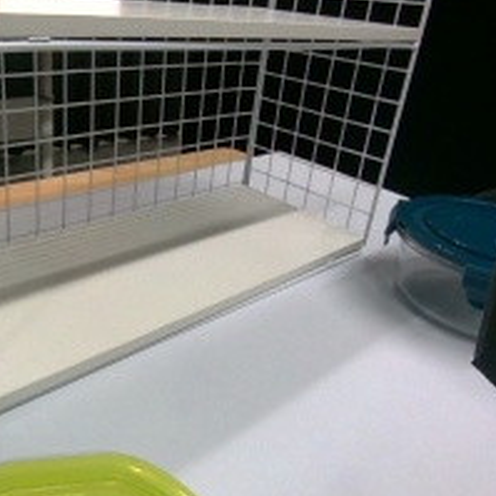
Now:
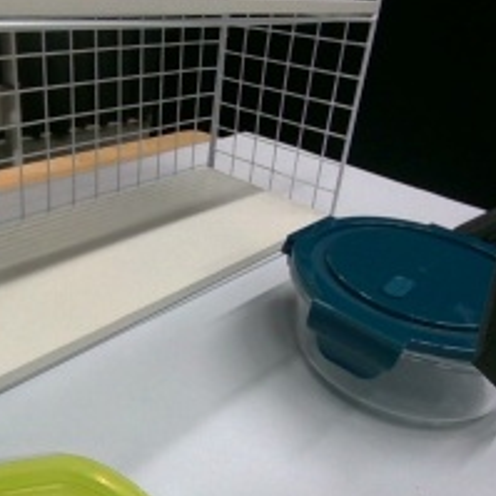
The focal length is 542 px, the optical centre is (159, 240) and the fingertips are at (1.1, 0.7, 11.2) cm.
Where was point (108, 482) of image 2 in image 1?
[154, 479]
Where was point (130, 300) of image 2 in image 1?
[168, 310]
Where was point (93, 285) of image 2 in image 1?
[132, 294]
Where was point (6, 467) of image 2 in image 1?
[59, 461]
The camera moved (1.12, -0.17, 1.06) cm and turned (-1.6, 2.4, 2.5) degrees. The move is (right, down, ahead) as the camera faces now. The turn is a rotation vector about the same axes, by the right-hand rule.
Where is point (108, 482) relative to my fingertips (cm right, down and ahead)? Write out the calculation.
Same point in image 1: (154, 479)
Lens distortion: small
Corrected for the turn = (154, 479) rotated by (1.6, -2.4, -2.5) degrees = (141, 462)
Shift in x = 141 - 108 = 33 px
Pixels from centre = 141 - 159 = -18 px
Depth = (focal length * move right - pixels from centre * move ahead) / shift = (542 * 1.12 - (-18) * 1.06) / 33 = (607.04 - (-19.08)) / 33 = 626.12 / 33 = 19.0 cm
Right of the camera = (x - centre x) * depth / focal length = (108 - 159) * 19.0 / 542 = -1.8 cm
Down from the camera = (y - centre y) * depth / focal length = (482 - 240) * 19.0 / 542 = 8.5 cm
From the fingertips = (right, down, depth) - fingertips = (-1.8, 8.5, 19.0) - (1.1, 0.7, 11.2) = (-2.9, 7.8, 7.8) cm
If I closed now, would that point be between the fingertips? no
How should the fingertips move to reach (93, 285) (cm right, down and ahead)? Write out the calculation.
Same point in image 1: (132, 294)
Lens distortion: small
Corrected for the turn = (132, 294) rotated by (1.6, -2.4, -2.5) degrees = (111, 281)
Shift in x = 111 - 93 = 18 px
Pixels from centre = 111 - 159 = -48 px
Depth = (focal length * move right - pixels from centre * move ahead) / shift = (542 * 1.12 - (-48) * 1.06) / 18 = (607.04 - (-50.88)) / 18 = 657.92 / 18 = 36.6 cm
Right of the camera = (x - centre x) * depth / focal length = (93 - 159) * 36.6 / 542 = -4.5 cm
Down from the camera = (y - centre y) * depth / focal length = (285 - 240) * 36.6 / 542 = 3.0 cm
From the fingertips = (right, down, depth) - fingertips = (-4.5, 3.0, 36.6) - (1.1, 0.7, 11.2) = (-5.6, 2.3, 25.4) cm
If I closed now, would that point be between the fingertips? no
